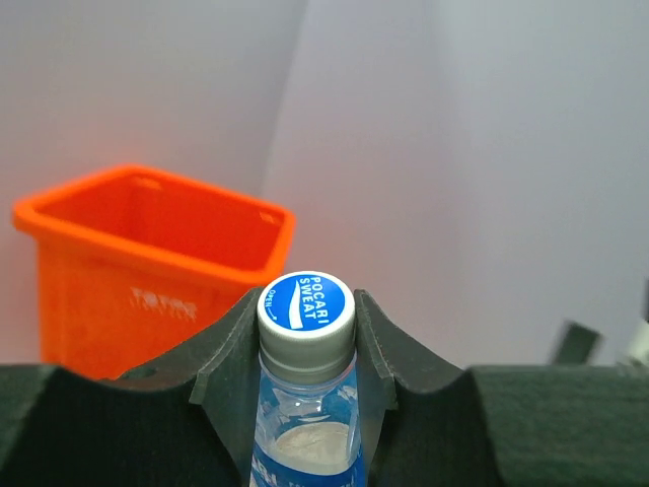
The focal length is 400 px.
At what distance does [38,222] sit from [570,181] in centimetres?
70.3

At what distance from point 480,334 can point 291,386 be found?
0.654 meters

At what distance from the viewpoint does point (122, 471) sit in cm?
5.0

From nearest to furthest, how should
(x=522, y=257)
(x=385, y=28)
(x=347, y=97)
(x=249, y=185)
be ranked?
1. (x=522, y=257)
2. (x=385, y=28)
3. (x=347, y=97)
4. (x=249, y=185)

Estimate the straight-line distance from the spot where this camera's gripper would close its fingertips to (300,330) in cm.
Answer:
3.7

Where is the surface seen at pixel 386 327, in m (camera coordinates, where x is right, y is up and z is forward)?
(0.015, -0.021, 0.104)

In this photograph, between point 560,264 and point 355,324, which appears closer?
point 355,324

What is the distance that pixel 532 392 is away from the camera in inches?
1.31

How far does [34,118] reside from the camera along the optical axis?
1.733 ft

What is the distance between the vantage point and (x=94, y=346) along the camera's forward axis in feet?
1.570

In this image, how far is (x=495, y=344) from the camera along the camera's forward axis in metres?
0.691

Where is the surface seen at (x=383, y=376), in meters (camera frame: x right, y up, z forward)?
(0.010, -0.023, 0.071)

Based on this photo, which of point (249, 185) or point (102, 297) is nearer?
point (102, 297)

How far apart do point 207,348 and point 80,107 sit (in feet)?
2.035

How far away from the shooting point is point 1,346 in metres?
0.617

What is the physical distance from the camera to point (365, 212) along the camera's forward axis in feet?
2.614

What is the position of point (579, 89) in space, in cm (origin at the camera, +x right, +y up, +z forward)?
(37.4, 23.6, 58.4)

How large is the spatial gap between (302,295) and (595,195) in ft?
2.045

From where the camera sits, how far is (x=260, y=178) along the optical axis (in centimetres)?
92.3

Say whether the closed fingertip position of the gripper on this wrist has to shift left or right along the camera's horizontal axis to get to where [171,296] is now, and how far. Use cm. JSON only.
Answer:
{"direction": "left", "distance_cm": 16.9}

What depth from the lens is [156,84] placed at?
0.637m

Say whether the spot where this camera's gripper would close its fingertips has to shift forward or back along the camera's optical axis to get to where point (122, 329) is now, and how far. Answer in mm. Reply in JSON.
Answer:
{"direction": "forward", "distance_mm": 318}

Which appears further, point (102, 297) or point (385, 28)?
point (385, 28)

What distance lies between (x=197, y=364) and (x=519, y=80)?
2.296 ft

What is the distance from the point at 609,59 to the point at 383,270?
0.486 meters

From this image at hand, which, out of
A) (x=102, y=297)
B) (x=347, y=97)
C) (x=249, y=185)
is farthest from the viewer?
(x=249, y=185)

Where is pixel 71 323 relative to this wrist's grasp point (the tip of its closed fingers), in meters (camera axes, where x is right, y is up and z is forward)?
(-0.298, -0.070, 0.318)
